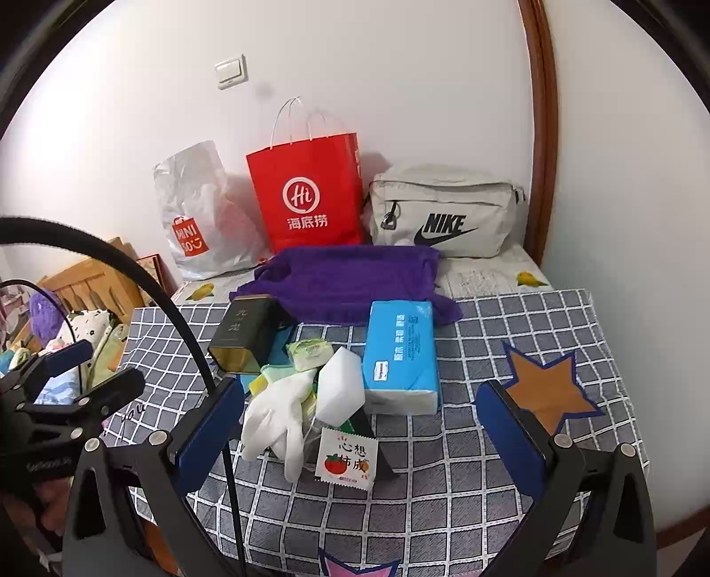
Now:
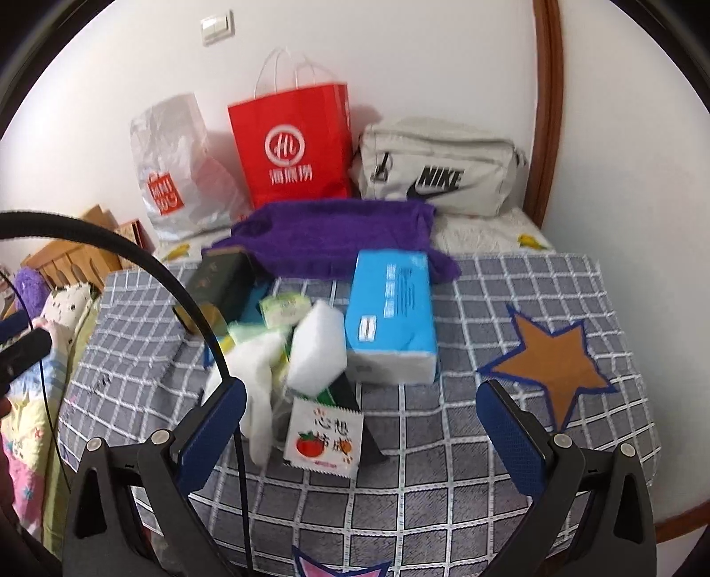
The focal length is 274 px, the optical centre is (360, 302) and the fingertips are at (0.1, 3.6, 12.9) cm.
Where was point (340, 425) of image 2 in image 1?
[359, 449]
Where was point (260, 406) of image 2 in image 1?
[293, 435]
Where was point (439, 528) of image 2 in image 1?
[440, 532]
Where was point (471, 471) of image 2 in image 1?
[466, 484]
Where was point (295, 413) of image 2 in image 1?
[323, 440]
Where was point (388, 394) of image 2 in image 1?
[398, 424]
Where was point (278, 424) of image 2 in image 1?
[308, 449]
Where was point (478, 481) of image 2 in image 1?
[473, 493]
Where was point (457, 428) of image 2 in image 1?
[455, 450]
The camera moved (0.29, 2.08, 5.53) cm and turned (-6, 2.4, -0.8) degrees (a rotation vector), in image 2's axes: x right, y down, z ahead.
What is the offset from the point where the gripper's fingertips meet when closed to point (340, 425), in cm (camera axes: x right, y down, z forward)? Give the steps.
Same point in image 1: (359, 449)
Lens distortion: too large to triangulate
Estimated depth: about 21.2 cm
Right of the camera: about -1.7 cm
Down from the camera: about 10.3 cm
Offset = (right, down, depth) - fingertips = (-1.7, 10.3, 21.2) - (0.1, 3.6, 12.9) = (-1.8, 6.7, 8.3) cm
Would closing now pinch that exact spot? no
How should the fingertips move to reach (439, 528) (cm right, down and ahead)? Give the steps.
Same point in image 1: (440, 532)
Lens distortion: too large to triangulate
Estimated depth: about 15.7 cm
Right of the camera: about 6.4 cm
Down from the camera: about 18.3 cm
Offset = (right, down, depth) - fingertips = (6.4, 18.3, 15.7) - (0.1, 3.6, 12.9) = (6.3, 14.7, 2.8) cm
Would closing now pinch that exact spot? no
